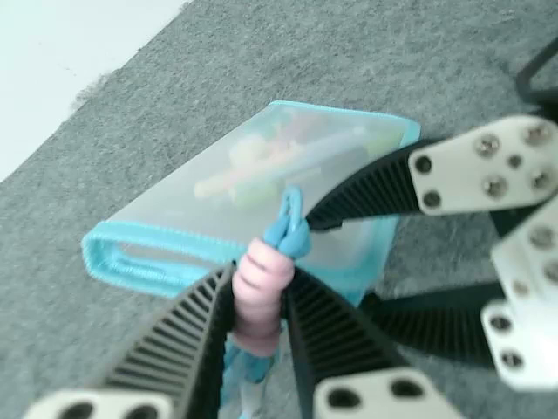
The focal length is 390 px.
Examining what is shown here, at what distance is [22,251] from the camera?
37.8 cm

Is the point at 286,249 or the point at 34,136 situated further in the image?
the point at 34,136

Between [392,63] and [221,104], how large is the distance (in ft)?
0.50

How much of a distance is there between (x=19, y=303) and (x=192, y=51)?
290mm

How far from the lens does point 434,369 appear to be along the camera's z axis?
0.22 metres

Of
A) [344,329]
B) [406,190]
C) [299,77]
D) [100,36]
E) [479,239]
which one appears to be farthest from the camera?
[100,36]

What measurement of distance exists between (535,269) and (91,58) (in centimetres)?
48.0

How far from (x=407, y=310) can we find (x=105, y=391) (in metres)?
0.10

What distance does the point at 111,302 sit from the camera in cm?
31.7

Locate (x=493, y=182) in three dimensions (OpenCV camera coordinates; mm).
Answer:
(60, -8, 111)

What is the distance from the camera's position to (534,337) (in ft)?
0.34

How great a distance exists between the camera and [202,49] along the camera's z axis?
1.313ft

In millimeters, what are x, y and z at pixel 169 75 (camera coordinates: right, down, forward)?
(-110, -139, 404)

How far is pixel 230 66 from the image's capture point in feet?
1.23

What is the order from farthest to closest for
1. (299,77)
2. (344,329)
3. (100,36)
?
(100,36), (299,77), (344,329)

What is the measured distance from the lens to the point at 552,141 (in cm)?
10.0

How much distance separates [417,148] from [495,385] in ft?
0.52

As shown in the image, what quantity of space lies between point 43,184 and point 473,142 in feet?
1.38

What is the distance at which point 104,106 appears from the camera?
423mm

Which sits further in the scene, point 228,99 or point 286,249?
point 228,99

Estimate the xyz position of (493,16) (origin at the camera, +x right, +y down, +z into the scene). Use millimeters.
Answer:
(159, -144, 290)

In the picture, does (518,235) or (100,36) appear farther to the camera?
(100,36)

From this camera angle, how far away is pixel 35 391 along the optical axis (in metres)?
0.31
